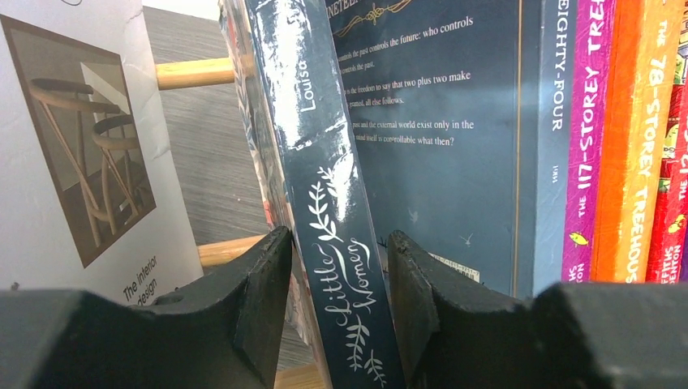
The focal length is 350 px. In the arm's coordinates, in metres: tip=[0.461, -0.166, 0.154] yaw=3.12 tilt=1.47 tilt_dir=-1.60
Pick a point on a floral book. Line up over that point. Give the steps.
Floral book: at (292, 103)
Going straight down, the gripper lands at: (337, 238)
Offset right in the picture ≈ -0.019 m
Offset up in the picture ≈ 0.012 m
Picture right, in the arm's axes = (cos(yaw), sin(yaw)) = (cos(3.12), sin(3.12)) = (-1.000, 0.022)
Picture up, in the arm's axes = (-sin(yaw), cos(yaw)) = (-0.022, -1.000)
Move = offset right * picture right + offset up * picture up = -0.019 * (-1.000, 0.022) + 0.012 * (-0.022, -1.000) = (0.019, -0.012) m
Target = tip + move = (0.461, -0.166) + (0.019, -0.012) = (0.480, -0.178) m
Distance to move = sqrt(0.019^2 + (-0.012)^2) = 0.022 m
Lined up before moving (within 0.02 m)? 0.022 >= 0.02, so no
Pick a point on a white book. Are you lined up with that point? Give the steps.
White book: at (96, 237)
Going straight down, the gripper lands at: (337, 238)
Offset right in the picture ≈ -0.085 m
Offset up in the picture ≈ -0.015 m
Picture right, in the arm's axes = (cos(yaw), sin(yaw)) = (cos(3.12), sin(3.12)) = (-1.000, 0.022)
Picture up, in the arm's axes = (-sin(yaw), cos(yaw)) = (-0.022, -1.000)
Move = offset right * picture right + offset up * picture up = -0.085 * (-1.000, 0.022) + (-0.015) * (-0.022, -1.000) = (0.085, 0.013) m
Target = tip + move = (0.461, -0.166) + (0.085, 0.013) = (0.546, -0.153) m
Distance to move = sqrt(0.085^2 + 0.013^2) = 0.086 m
Lined up (within 0.02 m)? 0.086 >= 0.02, so no
